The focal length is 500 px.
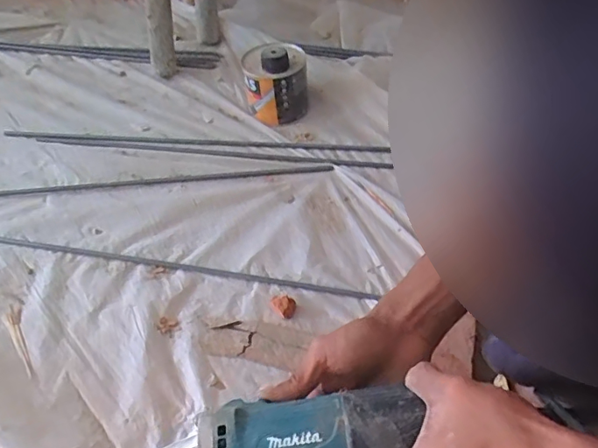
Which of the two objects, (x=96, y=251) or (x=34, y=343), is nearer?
(x=34, y=343)

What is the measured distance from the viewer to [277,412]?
0.334 metres

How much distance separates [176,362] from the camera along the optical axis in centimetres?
55.1

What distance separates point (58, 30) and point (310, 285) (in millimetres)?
854

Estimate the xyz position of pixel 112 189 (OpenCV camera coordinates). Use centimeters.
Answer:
(-26.9, -5.0, 73.4)

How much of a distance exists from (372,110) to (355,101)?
0.036m

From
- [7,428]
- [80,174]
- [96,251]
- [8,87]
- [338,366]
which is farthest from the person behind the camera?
[8,87]

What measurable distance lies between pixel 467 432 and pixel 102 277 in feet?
1.606

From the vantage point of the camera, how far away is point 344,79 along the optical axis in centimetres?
83.5

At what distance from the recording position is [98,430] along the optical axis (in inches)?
19.77

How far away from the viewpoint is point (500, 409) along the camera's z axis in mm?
281

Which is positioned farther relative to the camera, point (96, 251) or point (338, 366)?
point (96, 251)

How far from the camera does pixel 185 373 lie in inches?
21.21

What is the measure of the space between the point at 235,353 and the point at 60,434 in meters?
0.180

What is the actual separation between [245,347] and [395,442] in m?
0.266

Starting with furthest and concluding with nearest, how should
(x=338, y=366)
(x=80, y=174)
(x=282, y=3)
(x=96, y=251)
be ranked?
(x=282, y=3) → (x=80, y=174) → (x=96, y=251) → (x=338, y=366)

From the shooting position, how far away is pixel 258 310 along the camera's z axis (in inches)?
22.69

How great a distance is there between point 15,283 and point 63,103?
0.386m

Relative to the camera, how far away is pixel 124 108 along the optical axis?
869mm

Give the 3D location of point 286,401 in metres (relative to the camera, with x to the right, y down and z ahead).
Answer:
(-0.008, 0.122, 0.347)

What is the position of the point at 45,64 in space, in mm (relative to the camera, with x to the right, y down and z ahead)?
(-497, -313, 1000)

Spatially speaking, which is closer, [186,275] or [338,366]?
[338,366]

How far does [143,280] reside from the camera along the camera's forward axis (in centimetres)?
62.1
